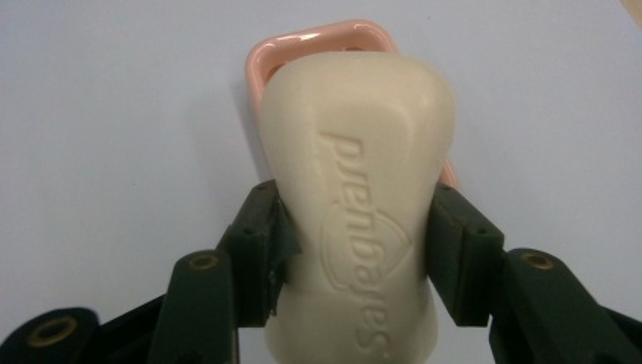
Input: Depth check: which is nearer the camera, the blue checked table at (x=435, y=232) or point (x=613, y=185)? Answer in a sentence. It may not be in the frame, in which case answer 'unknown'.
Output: unknown
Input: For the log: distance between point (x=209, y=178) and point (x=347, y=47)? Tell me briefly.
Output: About 107mm, straight-line.
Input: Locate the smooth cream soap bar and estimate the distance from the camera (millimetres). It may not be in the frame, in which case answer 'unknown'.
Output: (x=356, y=188), 80mm
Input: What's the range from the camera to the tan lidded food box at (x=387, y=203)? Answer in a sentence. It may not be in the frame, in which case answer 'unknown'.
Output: unknown
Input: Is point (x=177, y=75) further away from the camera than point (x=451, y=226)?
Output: Yes
